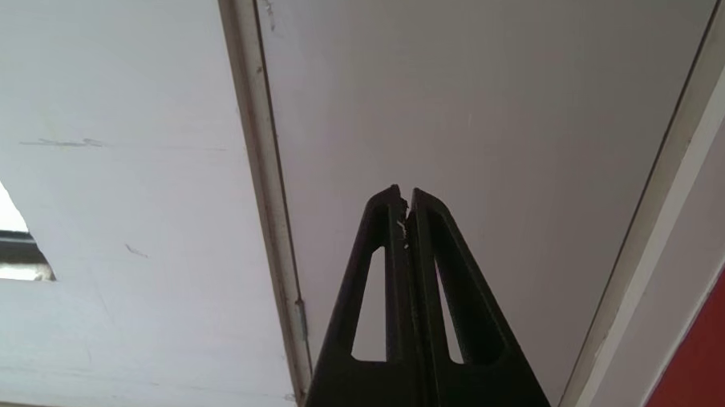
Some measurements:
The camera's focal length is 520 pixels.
Looking through the camera, the surface at 481,159 is about 28 inches away.
The surface at 184,238 and the surface at 132,14 are 14 inches apart.
The surface at 192,388 sits 43 inches from the camera.
The distance between the lens and the surface at 472,70 is 26 inches.
The depth gap between the surface at 132,14 and the farther surface at 215,321 is 13 inches.
The depth at the surface at 297,43 is 26 inches.
The surface at 184,238 lies at roughly 33 inches from the camera.
The actual distance between the surface at 297,43 and the surface at 192,388 is close to 31 inches.
